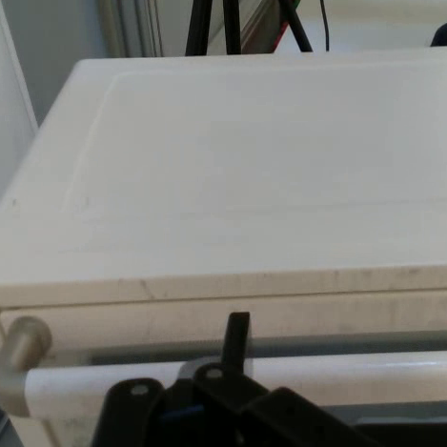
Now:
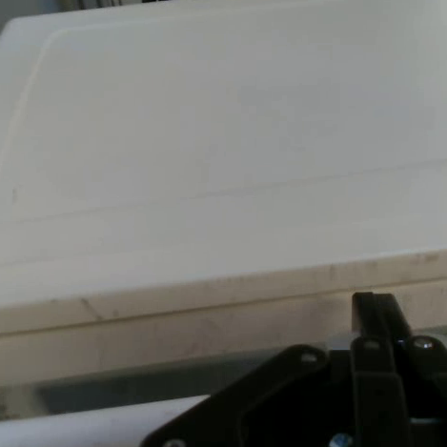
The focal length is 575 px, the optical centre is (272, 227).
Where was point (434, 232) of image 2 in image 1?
[418, 252]
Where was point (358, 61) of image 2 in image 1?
[370, 118]
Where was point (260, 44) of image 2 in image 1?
[289, 98]
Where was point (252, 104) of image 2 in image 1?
[280, 145]
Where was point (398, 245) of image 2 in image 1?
[389, 260]
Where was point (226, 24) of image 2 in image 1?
[261, 79]
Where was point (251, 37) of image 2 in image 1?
[282, 92]
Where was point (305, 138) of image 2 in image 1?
[322, 175]
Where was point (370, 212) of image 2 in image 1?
[369, 234]
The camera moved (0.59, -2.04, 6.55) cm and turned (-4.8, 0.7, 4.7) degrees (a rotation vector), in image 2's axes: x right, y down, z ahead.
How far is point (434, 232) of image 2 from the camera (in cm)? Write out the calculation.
In image 1: (418, 252)
Lens distortion: small
Corrected for the turn = (418, 252) rotated by (4.8, -0.7, -4.7) degrees = (410, 192)
Shift in y = 192 − 232 = -40 px
Pixels from centre = 192 − 227 = -35 px
Depth = (focal length × move down − pixels from centre × move ahead) ÷ shift = (575 × (-2.04) − (-35) × 6.55) ÷ (-40) = (-1173 − (-229.25)) ÷ (-40) = -943.75 ÷ (-40) = 23.6 cm
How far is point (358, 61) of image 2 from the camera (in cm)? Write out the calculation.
In image 1: (370, 118)
Lens distortion: small
Corrected for the turn = (370, 118) rotated by (4.8, -0.7, -4.7) degrees = (353, 60)
Shift in x = 353 − 358 = -5 px, too small to triangulate
Depth ≈ 35.7 cm
